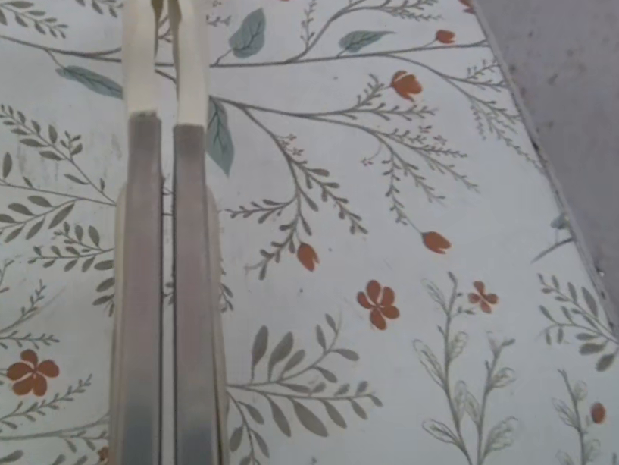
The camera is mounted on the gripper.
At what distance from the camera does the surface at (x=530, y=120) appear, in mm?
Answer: The depth is 361 mm.
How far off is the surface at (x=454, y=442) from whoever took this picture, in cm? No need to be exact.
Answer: That's 20 cm.
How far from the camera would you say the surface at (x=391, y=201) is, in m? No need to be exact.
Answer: 0.23 m from the camera.
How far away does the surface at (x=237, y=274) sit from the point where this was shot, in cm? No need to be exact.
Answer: The depth is 19 cm.
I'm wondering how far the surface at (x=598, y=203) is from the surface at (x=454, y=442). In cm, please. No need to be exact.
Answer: Just about 19 cm.
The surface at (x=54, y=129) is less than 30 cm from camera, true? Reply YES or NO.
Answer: YES
